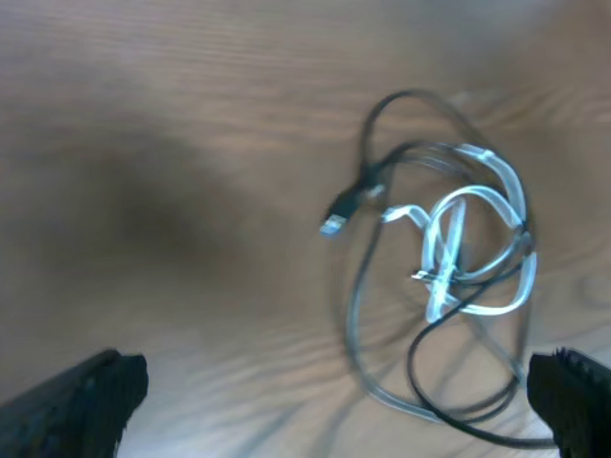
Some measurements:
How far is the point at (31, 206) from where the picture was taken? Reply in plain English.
In this image, the depth of the point at (31, 206) is roughly 24.7cm.

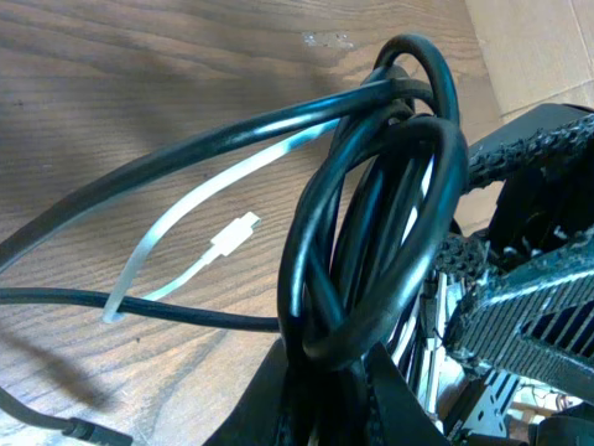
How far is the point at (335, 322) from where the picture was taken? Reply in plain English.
In this image, the depth of the point at (335, 322) is roughly 7.8cm.

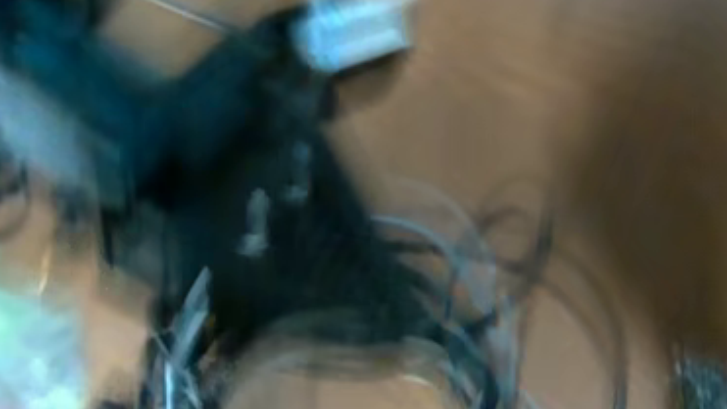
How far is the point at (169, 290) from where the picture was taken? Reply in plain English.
In this image, the depth of the point at (169, 290) is roughly 18.7cm.

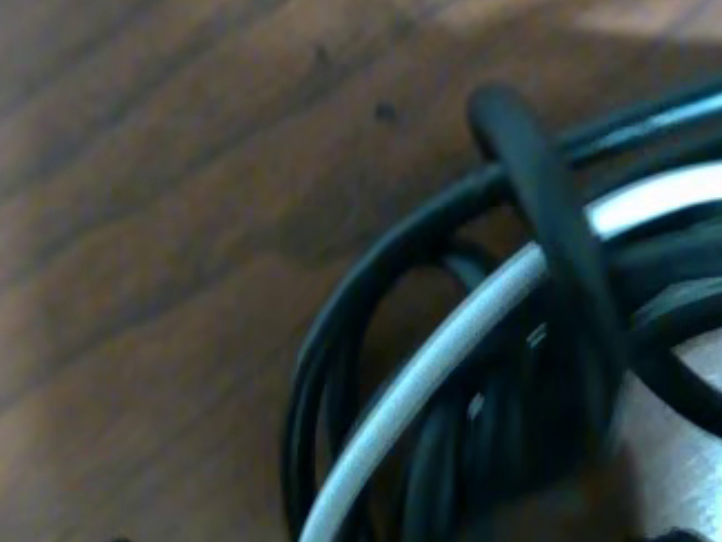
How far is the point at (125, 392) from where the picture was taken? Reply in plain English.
In this image, the depth of the point at (125, 392) is roughly 11.2cm.

